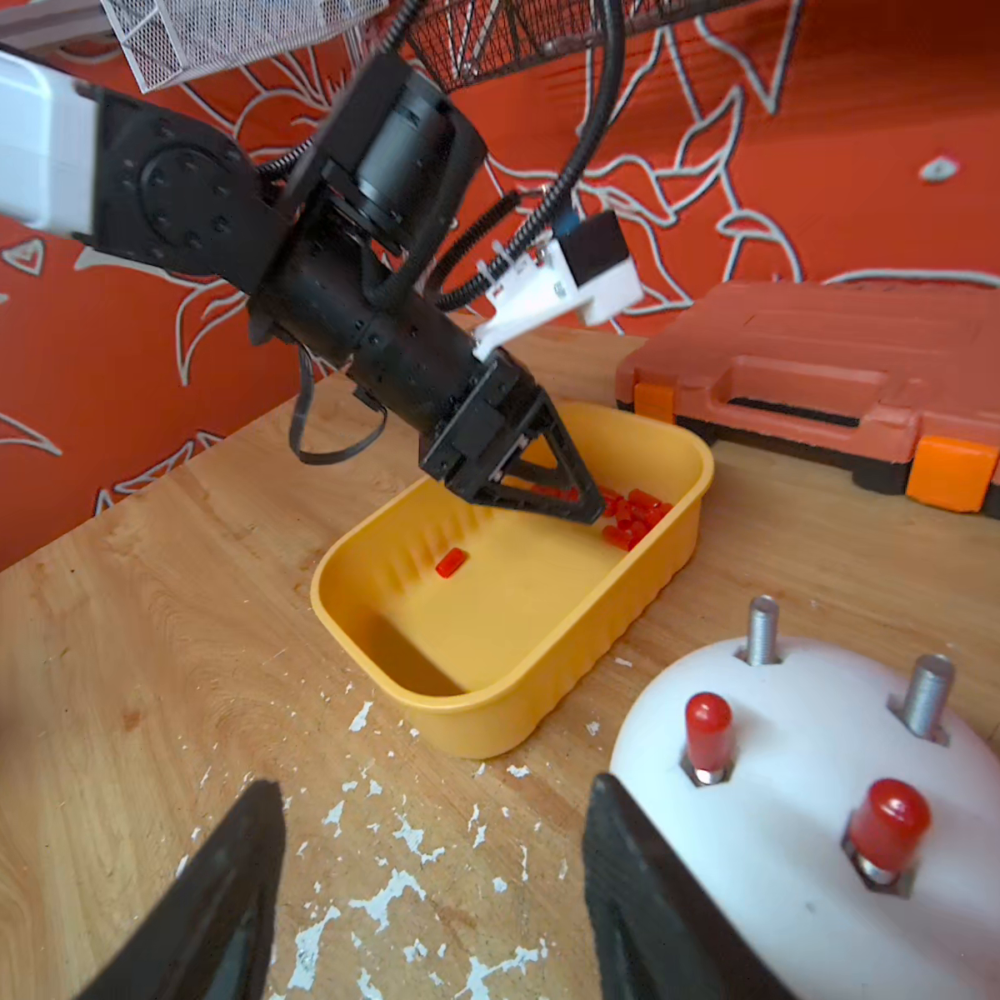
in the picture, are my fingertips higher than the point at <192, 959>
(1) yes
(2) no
1
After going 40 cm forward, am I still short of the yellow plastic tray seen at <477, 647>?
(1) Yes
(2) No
2
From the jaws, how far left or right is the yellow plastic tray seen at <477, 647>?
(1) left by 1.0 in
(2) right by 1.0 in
2
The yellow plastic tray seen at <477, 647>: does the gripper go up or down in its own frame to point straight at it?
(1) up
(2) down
2
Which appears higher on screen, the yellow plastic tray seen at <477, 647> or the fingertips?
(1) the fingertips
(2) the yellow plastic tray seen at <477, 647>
2
